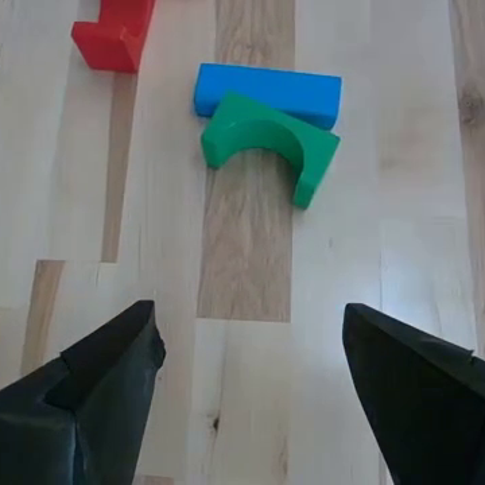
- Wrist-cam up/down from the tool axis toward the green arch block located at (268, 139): up
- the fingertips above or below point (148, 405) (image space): above
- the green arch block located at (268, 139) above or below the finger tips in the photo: above
